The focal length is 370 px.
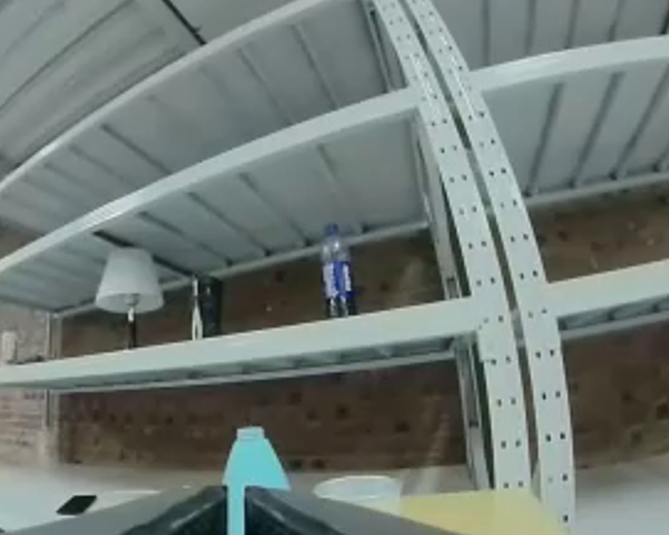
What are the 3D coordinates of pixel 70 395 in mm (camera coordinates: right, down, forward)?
(-1349, 665, 1540)

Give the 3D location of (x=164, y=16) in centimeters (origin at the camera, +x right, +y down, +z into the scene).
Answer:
(-73.7, -123.5, 149.7)

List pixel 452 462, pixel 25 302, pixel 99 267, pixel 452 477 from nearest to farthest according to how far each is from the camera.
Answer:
pixel 452 477
pixel 452 462
pixel 99 267
pixel 25 302

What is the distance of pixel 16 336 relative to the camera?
39.06 inches

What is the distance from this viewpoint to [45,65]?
1.670 m

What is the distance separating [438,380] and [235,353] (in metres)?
0.739

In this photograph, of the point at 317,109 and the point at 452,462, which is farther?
the point at 317,109

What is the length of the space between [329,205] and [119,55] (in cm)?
175.0

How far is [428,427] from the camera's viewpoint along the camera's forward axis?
3.663 ft

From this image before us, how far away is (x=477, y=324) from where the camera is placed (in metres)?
0.561

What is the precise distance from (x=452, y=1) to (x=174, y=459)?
71.95 inches

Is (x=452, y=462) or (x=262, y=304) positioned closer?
(x=452, y=462)

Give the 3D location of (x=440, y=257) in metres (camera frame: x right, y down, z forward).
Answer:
(0.326, -0.032, 1.175)

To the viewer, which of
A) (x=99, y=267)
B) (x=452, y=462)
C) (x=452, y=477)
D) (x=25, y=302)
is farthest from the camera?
(x=25, y=302)

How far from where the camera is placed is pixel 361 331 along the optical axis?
1.976ft

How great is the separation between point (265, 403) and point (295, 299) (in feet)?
1.299

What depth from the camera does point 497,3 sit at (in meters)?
0.956

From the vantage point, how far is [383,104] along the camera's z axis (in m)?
0.720

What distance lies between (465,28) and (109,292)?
1.297 metres

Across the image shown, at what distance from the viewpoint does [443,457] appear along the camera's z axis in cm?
107.7

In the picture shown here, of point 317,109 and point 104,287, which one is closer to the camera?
point 104,287

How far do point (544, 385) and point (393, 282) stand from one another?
78.8 centimetres

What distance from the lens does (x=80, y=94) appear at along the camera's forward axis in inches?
76.95
